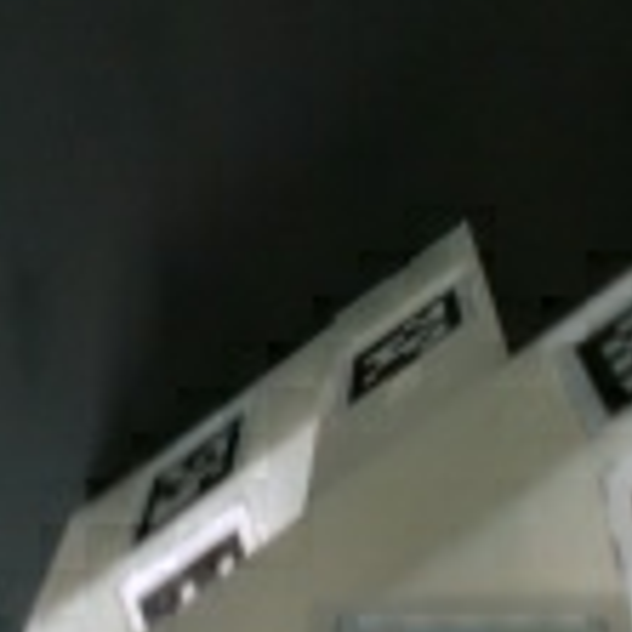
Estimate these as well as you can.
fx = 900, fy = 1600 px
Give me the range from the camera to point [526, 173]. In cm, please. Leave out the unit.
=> 17.9
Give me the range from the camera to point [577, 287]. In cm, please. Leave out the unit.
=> 18.0
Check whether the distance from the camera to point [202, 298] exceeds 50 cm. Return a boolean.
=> False
